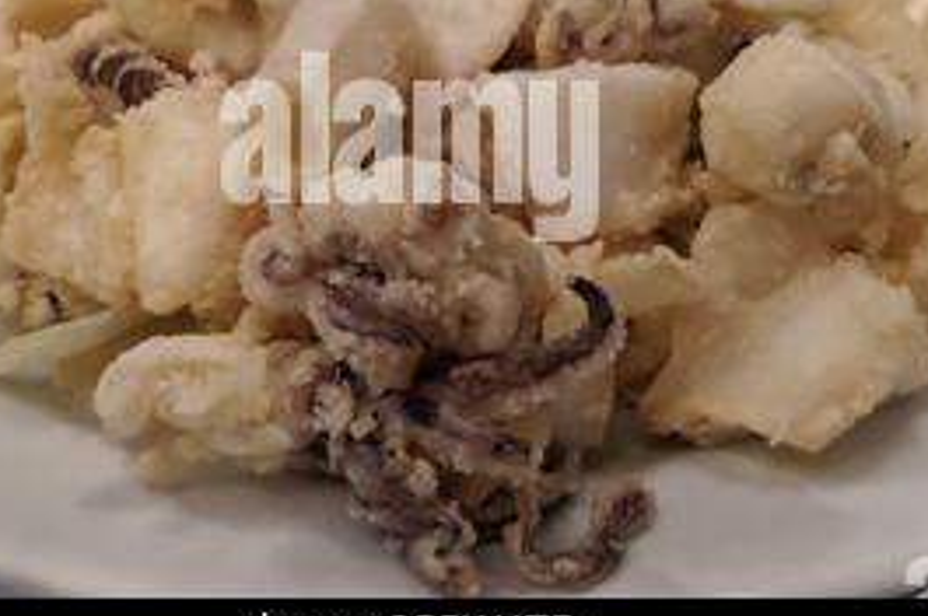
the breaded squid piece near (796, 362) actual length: 4.9 cm.
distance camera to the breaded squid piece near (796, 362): 43.7 cm.
